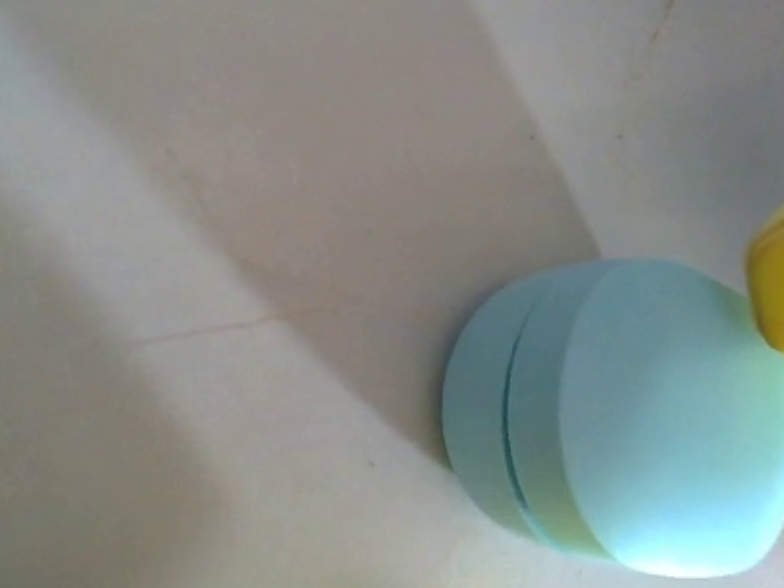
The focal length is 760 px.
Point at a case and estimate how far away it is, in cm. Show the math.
Pixel: (636, 419)
Edge pixels: (587, 555), (664, 261)
Size in the image = sqrt((664 - 587)**2 + (555 - 261)**2) = 304 px
Physical size ~ 3.8 cm
Distance = focal length * physical size / size in the image = 760 * 3.8 / 304 = 9.5 cm
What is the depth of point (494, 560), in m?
0.112
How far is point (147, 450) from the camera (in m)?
0.079
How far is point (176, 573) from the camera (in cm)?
8.1
